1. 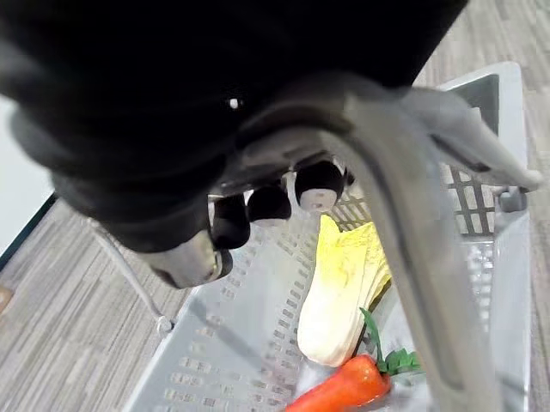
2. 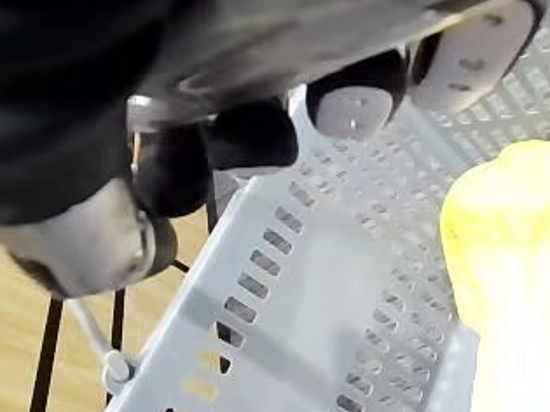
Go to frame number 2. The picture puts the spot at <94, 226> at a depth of 0.087 m.
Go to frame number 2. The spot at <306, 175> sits 0.292 m from the camera.
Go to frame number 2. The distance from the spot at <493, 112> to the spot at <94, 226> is 0.265 m.
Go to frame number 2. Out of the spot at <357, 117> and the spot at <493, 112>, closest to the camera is the spot at <357, 117>.
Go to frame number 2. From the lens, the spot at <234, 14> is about 0.072 m away.
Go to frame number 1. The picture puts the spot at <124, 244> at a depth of 0.081 m.
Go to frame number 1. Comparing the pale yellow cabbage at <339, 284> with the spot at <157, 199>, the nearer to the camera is the spot at <157, 199>.
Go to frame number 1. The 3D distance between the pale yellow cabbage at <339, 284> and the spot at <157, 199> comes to 0.293 m.
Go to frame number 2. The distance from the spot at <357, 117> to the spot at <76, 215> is 0.063 m.
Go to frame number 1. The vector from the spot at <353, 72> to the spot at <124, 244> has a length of 0.079 m.
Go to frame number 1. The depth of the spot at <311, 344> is 0.303 m.
